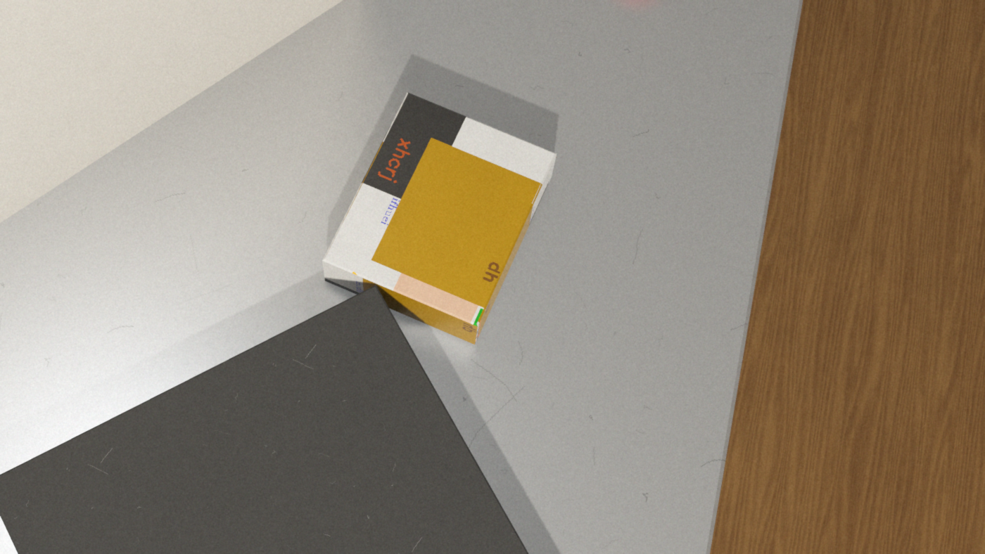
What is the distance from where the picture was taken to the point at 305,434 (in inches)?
26.02

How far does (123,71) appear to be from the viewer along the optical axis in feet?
2.23

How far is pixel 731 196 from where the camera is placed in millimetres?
741

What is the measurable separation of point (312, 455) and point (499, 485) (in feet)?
0.28

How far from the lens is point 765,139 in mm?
752

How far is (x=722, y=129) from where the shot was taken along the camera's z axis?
2.471 feet

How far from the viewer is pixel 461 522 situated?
0.65 metres

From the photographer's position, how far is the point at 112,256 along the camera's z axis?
0.71 meters

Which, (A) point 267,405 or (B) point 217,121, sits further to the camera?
(B) point 217,121

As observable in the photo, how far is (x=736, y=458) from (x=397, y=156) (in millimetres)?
1033

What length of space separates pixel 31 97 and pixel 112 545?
0.19 m

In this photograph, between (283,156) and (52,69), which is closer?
(52,69)

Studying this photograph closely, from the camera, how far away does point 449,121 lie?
0.72 meters

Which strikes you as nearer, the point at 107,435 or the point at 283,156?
the point at 107,435

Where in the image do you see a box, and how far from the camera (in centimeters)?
[440,217], 69.9 centimeters

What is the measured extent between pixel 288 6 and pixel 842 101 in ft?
3.93

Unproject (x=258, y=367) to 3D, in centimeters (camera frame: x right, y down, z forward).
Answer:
(-10.0, 3.9, 67.0)

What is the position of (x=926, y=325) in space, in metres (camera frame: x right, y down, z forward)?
(0.479, 0.054, 1.729)
